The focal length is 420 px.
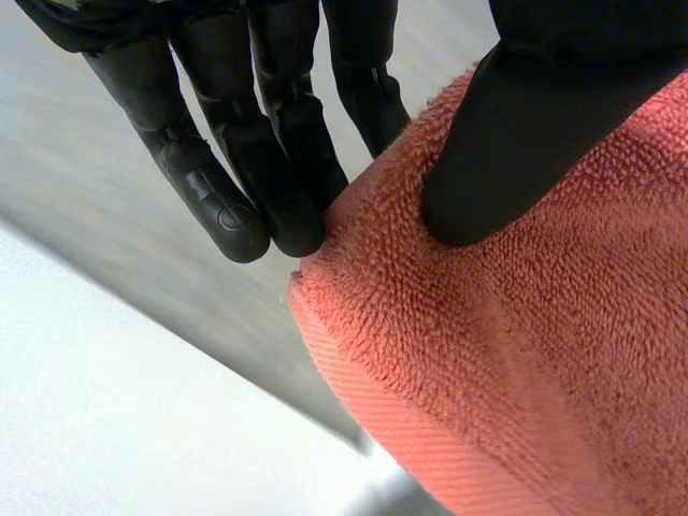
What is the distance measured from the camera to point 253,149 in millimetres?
120

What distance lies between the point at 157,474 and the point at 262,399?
15.5cm

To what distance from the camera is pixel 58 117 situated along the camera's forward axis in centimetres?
46.6

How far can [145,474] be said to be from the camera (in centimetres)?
44.3

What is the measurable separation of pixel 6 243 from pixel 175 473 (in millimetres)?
323

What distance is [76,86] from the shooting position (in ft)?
1.505

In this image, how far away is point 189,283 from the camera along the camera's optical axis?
1.806 feet

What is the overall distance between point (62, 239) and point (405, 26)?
50.1 centimetres

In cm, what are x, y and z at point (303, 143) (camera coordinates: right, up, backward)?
(-1.3, 3.7, -13.3)

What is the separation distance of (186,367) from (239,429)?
0.102m

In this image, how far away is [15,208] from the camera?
0.485m

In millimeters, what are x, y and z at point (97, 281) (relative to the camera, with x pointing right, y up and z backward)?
(-310, -24, -524)

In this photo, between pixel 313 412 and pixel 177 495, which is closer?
pixel 177 495

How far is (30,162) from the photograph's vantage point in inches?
18.69

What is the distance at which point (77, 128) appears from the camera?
0.472 m

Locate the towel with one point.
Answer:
[517, 364]

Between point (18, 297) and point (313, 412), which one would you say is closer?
point (18, 297)
